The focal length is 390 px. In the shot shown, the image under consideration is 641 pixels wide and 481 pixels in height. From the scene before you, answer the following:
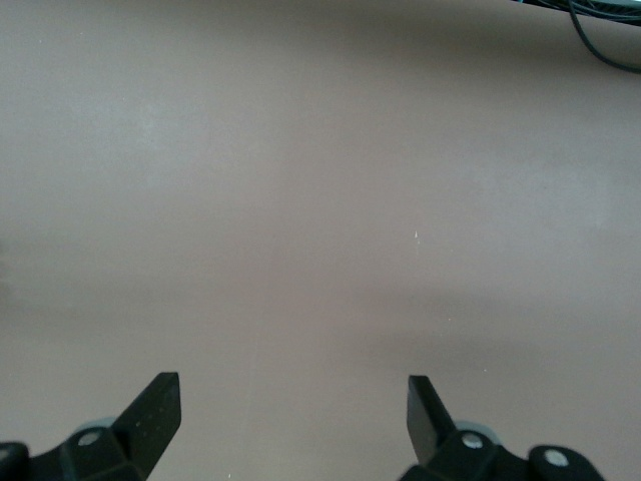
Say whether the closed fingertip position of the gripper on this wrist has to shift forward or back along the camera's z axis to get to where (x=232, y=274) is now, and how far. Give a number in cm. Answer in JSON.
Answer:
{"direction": "forward", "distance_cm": 40.1}

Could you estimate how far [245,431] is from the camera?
590mm

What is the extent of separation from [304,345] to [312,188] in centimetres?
23.1

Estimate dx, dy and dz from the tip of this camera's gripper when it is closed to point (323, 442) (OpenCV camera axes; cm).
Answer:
(1.1, 25.0, 43.2)

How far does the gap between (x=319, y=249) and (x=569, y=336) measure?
1.338 ft

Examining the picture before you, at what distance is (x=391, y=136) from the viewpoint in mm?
552

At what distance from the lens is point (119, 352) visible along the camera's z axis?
1.873 ft

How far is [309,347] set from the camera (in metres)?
0.58

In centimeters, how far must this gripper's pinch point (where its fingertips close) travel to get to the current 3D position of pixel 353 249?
40.9

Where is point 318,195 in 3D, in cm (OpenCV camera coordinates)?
(-0.6, -6.6, 55.7)

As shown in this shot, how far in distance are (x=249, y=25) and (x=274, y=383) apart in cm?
51.5

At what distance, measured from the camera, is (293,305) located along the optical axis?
1.877 feet

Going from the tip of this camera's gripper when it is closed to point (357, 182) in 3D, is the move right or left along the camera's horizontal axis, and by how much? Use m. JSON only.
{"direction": "right", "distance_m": 0.059}

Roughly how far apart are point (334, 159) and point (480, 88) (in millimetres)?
232

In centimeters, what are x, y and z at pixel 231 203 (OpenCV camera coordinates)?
(-13.0, -5.4, 55.4)

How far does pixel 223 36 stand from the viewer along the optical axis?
1.740ft

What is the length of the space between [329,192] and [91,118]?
347 mm

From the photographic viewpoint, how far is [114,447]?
10.5 centimetres

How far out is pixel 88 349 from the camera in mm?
569

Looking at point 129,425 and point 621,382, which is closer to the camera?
point 129,425

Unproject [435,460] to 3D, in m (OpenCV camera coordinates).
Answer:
(0.028, 0.055, 0.097)

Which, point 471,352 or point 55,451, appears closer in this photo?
point 55,451

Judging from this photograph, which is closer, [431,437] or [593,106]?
[431,437]

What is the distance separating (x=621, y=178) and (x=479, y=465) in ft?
2.10

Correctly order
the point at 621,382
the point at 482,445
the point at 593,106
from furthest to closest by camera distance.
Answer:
1. the point at 621,382
2. the point at 593,106
3. the point at 482,445

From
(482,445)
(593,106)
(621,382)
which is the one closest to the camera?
(482,445)

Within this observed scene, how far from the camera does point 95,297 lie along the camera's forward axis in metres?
0.56
